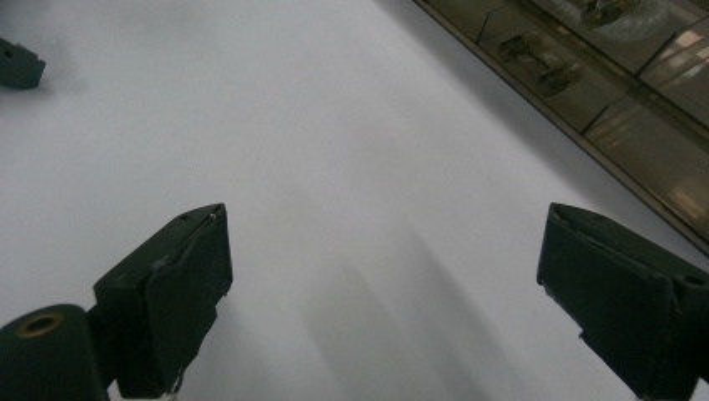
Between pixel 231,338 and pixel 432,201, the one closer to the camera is pixel 231,338.
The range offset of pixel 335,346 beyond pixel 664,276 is 0.063 m.
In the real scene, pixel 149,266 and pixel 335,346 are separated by 0.077 m, point to point.
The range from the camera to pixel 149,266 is 0.064 m.
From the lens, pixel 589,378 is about 0.122 m away.
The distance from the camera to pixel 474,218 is 0.149 m.
